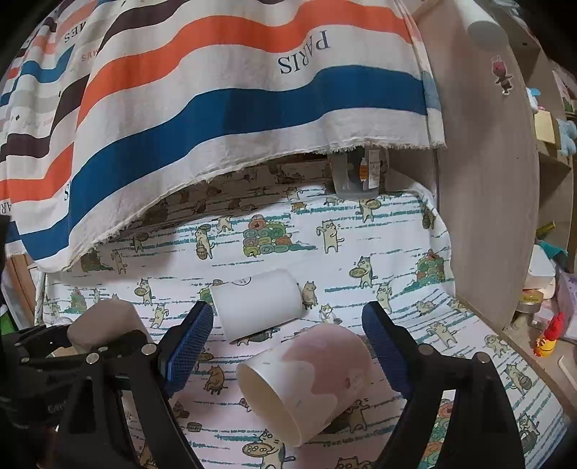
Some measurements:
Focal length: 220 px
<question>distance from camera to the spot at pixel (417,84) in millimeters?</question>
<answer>227mm.</answer>
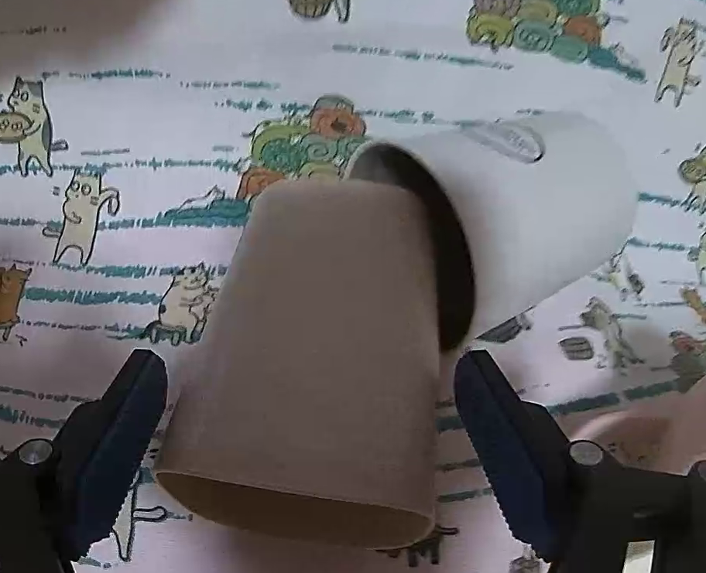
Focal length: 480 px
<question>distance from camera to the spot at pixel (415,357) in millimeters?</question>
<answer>118mm.</answer>
